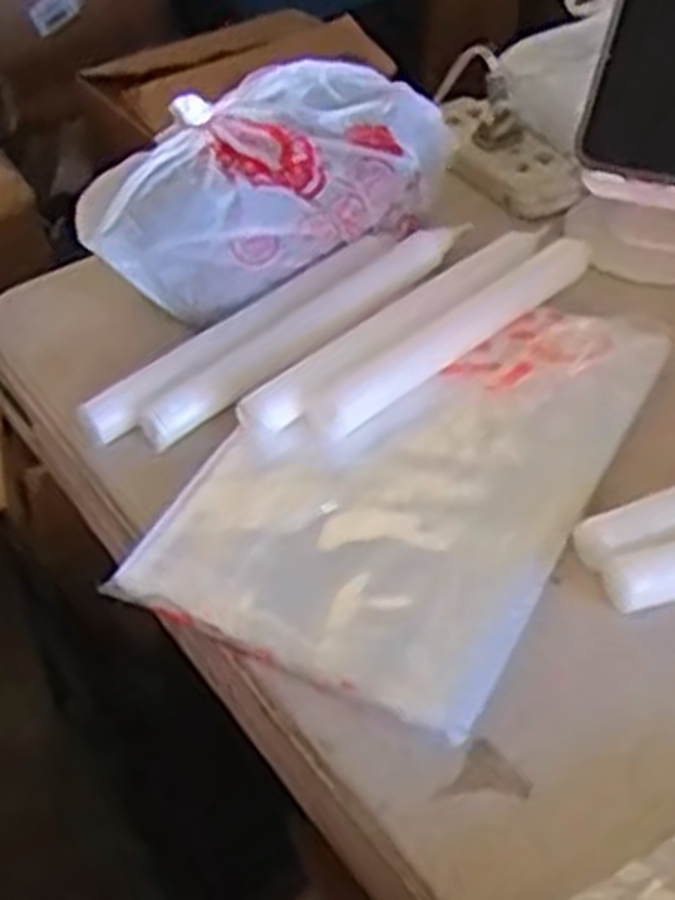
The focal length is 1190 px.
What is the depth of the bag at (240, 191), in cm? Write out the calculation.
Edge pixels: (96, 257), (428, 98)
Real span ≈ 19.2 cm
Span in pixels = √((428 − 96)² + (257 − 98)²) = 368 px
Distance from the camera = focal length × real span ÷ span in pixels = 1190 × 19.2 ÷ 368 = 62.1 cm
